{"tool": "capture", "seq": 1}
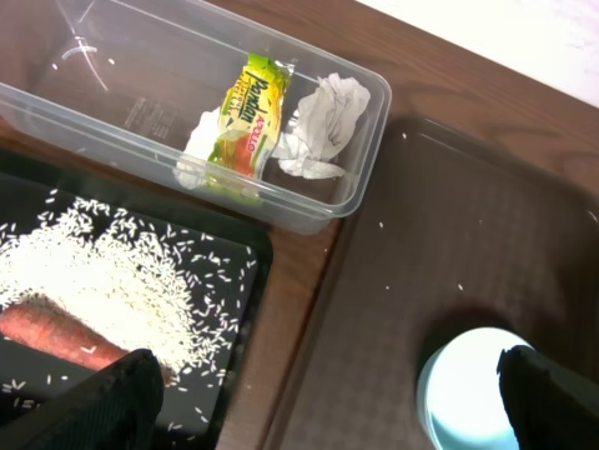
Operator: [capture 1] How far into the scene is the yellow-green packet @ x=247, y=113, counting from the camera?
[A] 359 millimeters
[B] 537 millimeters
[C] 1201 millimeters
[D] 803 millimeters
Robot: [A] 359 millimeters
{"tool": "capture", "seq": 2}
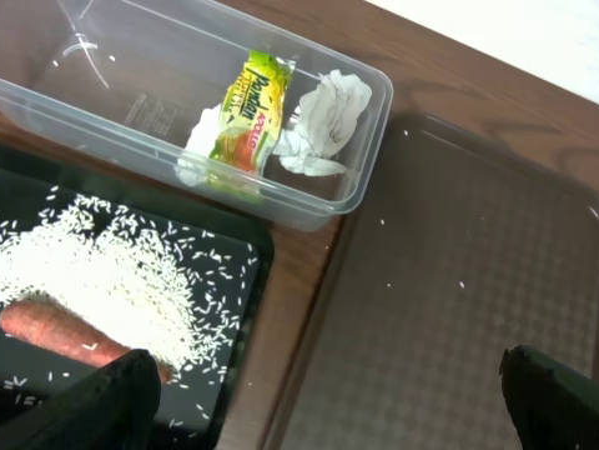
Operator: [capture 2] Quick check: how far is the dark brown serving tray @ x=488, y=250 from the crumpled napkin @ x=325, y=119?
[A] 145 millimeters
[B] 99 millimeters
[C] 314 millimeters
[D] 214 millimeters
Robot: [D] 214 millimeters
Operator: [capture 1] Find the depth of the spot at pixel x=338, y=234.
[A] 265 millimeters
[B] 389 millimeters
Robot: [B] 389 millimeters
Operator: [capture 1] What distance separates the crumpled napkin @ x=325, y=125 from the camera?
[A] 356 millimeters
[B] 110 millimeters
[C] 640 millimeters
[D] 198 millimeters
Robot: [A] 356 millimeters
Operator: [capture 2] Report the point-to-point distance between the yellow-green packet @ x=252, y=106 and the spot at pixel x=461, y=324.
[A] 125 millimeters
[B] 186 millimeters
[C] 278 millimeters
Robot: [C] 278 millimeters
